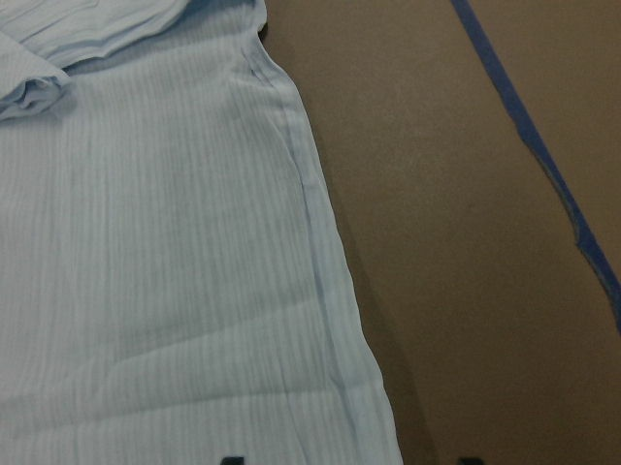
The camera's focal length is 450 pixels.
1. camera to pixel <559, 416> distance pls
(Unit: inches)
7.2in
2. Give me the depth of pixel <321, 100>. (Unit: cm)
28.0cm
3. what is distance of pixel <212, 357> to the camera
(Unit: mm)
220mm
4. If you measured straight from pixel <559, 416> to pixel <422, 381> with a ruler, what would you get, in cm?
5.6cm
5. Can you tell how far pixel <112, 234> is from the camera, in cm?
26.3cm
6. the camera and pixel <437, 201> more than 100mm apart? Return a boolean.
true
